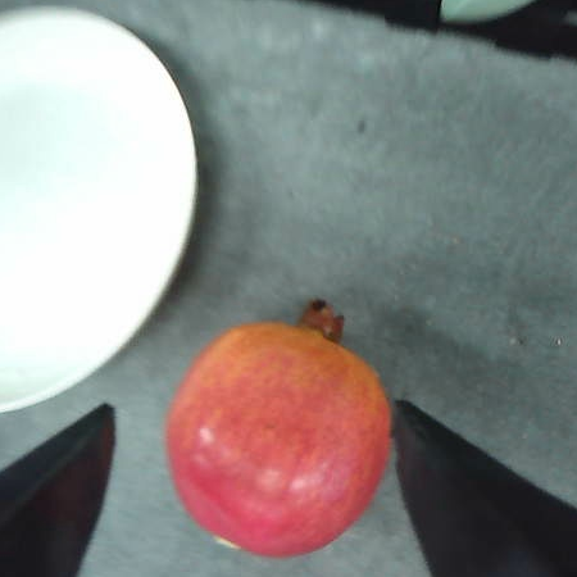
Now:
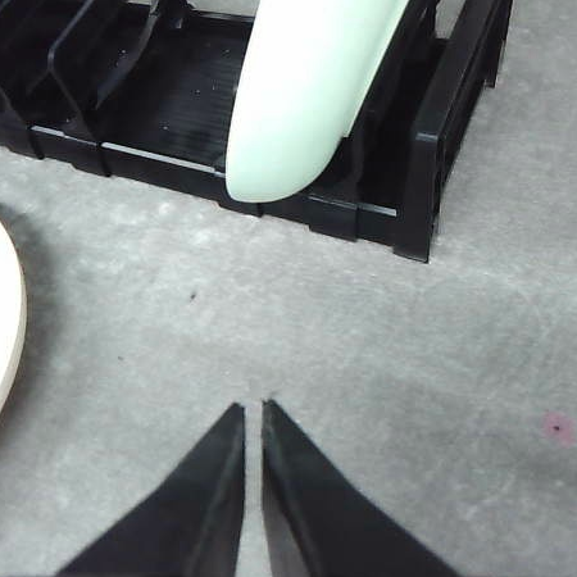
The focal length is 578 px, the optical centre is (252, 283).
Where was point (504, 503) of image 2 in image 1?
out of view
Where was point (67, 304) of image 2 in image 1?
[225, 140]
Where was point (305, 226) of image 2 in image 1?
[491, 42]
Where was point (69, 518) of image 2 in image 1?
hidden
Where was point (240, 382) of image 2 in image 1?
[422, 216]
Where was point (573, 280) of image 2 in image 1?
out of view
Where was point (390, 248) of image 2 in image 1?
out of view
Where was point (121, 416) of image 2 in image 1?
[299, 250]
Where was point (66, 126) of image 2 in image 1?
out of view
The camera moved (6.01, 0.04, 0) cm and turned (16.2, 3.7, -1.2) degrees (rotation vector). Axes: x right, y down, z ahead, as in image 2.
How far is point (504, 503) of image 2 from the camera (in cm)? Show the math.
Same point in image 1: out of view, so can't triangulate
Depth ≈ 20.2 cm
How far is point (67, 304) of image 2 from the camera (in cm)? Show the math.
Same point in image 1: (225, 140)
Lens distortion: small
With the camera's turn undone = (225, 140) rotated by (-16.2, -3.7, 1.2) degrees = (190, 305)
Disparity in x = 190 − 67 = 123 px
Pixels from centre = 190 − 252 = -62 px
Depth = (focal length × move right − pixels from centre × move ahead) / disparity = (578 × 6.01 − (-62) × 0) / 123 = (3473.78 − 0) / 123 = 3473.78 / 123 = 28.2 cm
